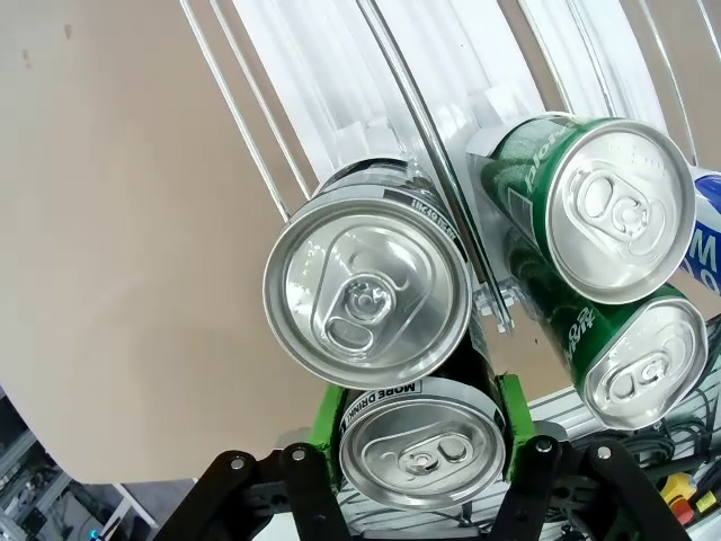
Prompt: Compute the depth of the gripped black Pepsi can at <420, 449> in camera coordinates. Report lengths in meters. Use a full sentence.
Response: The distance from the camera to the gripped black Pepsi can at <420, 449> is 0.11 meters.

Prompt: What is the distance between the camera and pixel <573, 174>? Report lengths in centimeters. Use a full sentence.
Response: The distance from the camera to pixel <573, 174> is 9 centimeters.

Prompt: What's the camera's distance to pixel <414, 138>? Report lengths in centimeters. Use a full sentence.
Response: The distance between the lens and pixel <414, 138> is 22 centimeters.

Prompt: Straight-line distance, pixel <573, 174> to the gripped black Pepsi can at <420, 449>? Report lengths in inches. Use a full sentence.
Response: Between pixel <573, 174> and the gripped black Pepsi can at <420, 449>, the distance is 3 inches.

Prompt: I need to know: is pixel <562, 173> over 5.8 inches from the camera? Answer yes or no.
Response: No.

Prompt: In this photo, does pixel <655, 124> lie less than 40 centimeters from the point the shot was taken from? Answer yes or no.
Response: Yes.

